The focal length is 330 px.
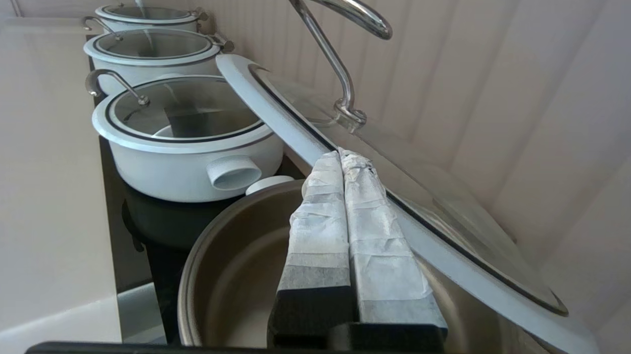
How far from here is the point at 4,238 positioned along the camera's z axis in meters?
0.457

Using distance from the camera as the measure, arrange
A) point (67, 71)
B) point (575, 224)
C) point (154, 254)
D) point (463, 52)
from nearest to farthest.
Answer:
1. point (575, 224)
2. point (463, 52)
3. point (154, 254)
4. point (67, 71)

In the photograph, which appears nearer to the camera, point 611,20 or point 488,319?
point 611,20

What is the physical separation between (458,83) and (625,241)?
0.234m

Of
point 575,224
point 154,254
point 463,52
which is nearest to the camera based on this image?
point 575,224

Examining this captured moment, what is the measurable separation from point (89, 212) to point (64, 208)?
4.4 centimetres

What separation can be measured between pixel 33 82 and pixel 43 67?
5.03 inches

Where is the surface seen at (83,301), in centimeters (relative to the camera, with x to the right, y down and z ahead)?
(-28.4, 15.2, 38.8)

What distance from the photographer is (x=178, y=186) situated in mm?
525

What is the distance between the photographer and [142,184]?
538 millimetres

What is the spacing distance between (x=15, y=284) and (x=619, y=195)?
674 mm

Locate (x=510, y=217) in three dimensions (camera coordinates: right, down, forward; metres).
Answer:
(0.230, 0.048, 0.380)

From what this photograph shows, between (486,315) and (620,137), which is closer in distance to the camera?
(620,137)

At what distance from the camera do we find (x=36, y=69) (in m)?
0.988

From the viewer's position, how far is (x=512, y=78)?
0.346 m

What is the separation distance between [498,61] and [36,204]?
70.3 centimetres

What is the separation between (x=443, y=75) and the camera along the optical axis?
41.9 centimetres

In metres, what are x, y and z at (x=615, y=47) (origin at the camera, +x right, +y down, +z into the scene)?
(0.255, -0.111, 0.271)

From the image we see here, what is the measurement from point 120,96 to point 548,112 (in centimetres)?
67.2

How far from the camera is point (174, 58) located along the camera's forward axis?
2.640 feet

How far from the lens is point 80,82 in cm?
94.2

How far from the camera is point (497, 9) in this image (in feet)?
1.126

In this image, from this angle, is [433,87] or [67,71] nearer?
[433,87]
